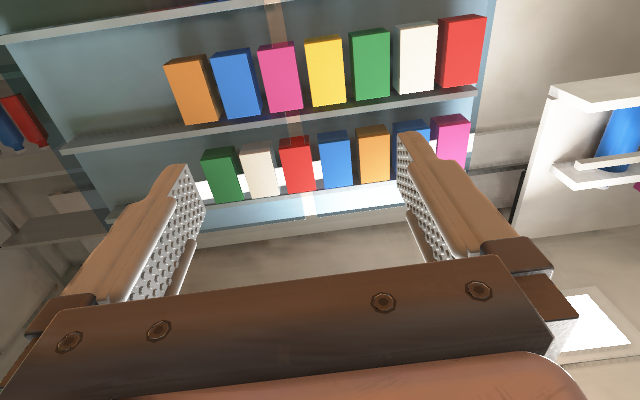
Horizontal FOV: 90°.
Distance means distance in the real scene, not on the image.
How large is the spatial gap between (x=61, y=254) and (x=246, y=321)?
354.2 centimetres

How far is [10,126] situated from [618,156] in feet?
10.249

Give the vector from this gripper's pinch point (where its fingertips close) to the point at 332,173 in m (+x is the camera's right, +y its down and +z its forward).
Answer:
(0.070, -0.113, 1.376)

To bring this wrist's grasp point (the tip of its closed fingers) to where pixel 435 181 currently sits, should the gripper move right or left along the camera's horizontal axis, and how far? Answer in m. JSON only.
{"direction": "right", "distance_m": 0.050}

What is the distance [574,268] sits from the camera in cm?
218.4

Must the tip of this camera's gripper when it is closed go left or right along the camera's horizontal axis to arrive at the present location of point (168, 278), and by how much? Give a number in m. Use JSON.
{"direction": "left", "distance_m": 0.043}

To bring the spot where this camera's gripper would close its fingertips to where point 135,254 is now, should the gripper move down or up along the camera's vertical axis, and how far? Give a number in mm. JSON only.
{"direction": "down", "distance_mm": 29}

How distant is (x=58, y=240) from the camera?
6.577 ft

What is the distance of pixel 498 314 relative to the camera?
56mm

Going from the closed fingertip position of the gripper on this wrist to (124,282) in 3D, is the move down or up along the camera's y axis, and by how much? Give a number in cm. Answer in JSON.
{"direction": "down", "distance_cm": 3.5}

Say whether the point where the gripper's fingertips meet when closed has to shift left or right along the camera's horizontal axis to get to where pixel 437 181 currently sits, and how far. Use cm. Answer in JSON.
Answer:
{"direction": "right", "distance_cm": 5.1}

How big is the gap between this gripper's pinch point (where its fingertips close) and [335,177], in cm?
139.6

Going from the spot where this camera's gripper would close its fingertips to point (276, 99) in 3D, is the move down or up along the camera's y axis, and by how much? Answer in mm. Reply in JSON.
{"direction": "up", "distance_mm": 396}

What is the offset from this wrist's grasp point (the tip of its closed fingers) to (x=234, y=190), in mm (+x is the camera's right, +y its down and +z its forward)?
(-399, -33, 1399)

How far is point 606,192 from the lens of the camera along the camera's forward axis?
205.1 cm

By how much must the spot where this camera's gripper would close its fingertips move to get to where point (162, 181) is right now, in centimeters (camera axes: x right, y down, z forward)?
(-5.3, 0.5, -2.0)

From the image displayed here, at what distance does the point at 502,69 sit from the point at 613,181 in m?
0.921

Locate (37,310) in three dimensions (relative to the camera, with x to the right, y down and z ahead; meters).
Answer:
(-2.174, 0.850, 2.488)

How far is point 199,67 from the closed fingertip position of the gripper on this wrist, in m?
1.263

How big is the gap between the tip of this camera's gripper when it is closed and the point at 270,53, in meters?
1.202
